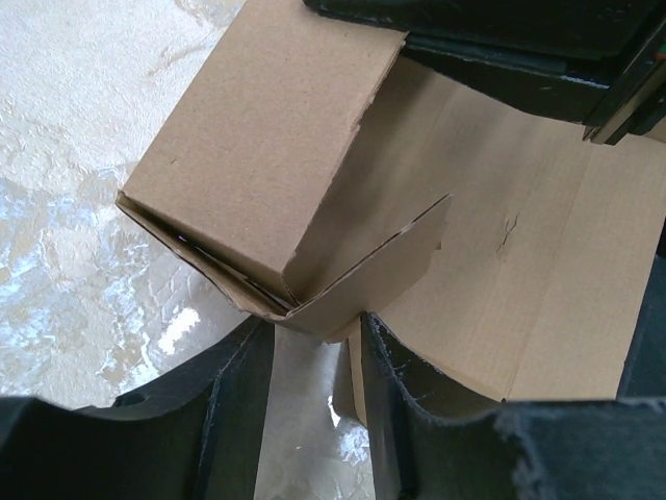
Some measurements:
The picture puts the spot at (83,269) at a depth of 17.1cm.
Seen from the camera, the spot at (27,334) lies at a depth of 16.0cm.
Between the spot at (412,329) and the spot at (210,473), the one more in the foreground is the spot at (210,473).
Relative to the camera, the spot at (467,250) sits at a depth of 21.3cm.
